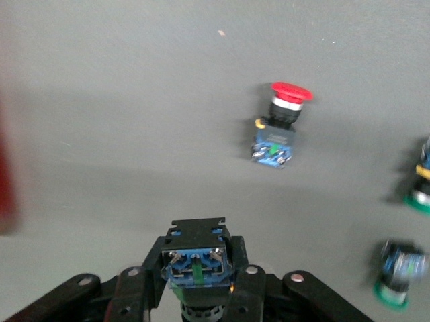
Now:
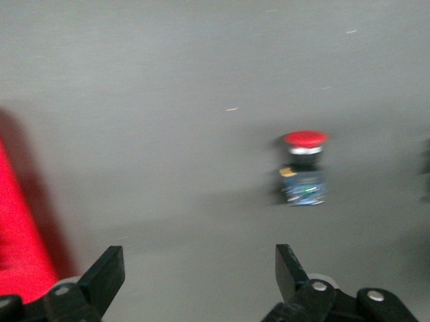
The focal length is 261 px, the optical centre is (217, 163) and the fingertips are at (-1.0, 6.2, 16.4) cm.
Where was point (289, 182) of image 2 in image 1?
[260, 135]
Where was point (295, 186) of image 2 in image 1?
[265, 140]
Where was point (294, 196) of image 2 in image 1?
[260, 152]
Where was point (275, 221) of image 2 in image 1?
[233, 175]
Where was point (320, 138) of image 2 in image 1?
[303, 94]
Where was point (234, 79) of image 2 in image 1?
out of view
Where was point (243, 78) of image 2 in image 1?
out of view
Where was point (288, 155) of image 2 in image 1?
[268, 106]
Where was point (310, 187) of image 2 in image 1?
[277, 147]
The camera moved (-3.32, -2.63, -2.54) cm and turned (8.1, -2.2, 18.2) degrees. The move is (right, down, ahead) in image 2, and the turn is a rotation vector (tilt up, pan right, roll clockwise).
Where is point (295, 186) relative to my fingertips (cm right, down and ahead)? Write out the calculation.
Same point in image 1: (265, 140)
Lens distortion: small
Corrected for the turn = (265, 140) rotated by (-8.1, 2.2, -18.2) degrees = (271, 161)
Parallax in y = 161 - 186 = -25 px
Pixels from centre = 161 - 163 = -2 px
Depth = (focal length * move down - pixels from centre * move ahead) / parallax = (261 * (-2.63) - (-2) * (-2.54)) / (-25) = (-686.43 - 5.08) / (-25) = -691.51 / (-25) = 27.7 cm
Right of the camera ~ 8.4 cm
Down from the camera ~ 2.4 cm
Offset = (right, down, depth) - fingertips = (8.4, 2.4, 27.7) - (-1.0, 6.2, 16.4) = (9.4, -3.8, 11.3) cm
Would the fingertips close on that exact spot? no
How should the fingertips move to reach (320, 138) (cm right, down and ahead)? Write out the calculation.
Same point in image 1: (303, 94)
Lens distortion: small
Corrected for the turn = (303, 94) rotated by (-8.1, 2.2, -18.2) degrees = (291, 107)
Parallax in y = 107 - 138 = -31 px
Pixels from centre = 107 - 163 = -56 px
Depth = (focal length * move down - pixels from centre * move ahead) / parallax = (261 * (-2.63) - (-56) * (-2.54)) / (-31) = (-686.43 - 142.24) / (-31) = -828.67 / (-31) = 26.7 cm
Right of the camera = (x - centre x) * depth / focal length = (320 - 217) * 26.7 / 261 = 10.5 cm
Down from the camera = (y - centre y) * depth / focal length = (138 - 163) * 26.7 / 261 = -2.6 cm
Offset = (right, down, depth) - fingertips = (10.5, -2.6, 26.7) - (-1.0, 6.2, 16.4) = (11.5, -8.8, 10.3) cm
Would the fingertips close on that exact spot? no
